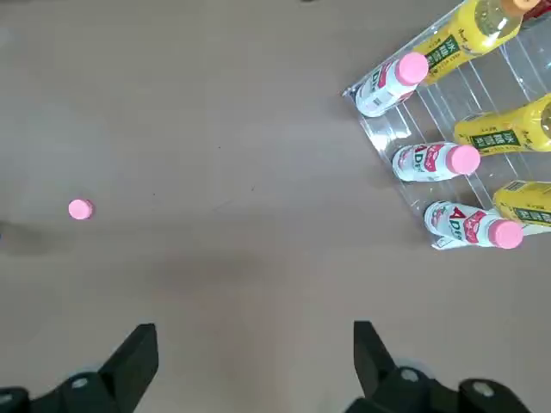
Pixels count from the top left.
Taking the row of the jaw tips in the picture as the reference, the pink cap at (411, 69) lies above it.
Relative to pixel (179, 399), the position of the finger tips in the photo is higher.
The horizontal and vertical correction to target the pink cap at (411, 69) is 183 mm to the right and 202 mm up.
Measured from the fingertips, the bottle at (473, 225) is 449 mm away.
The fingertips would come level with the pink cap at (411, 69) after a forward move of 301 mm.
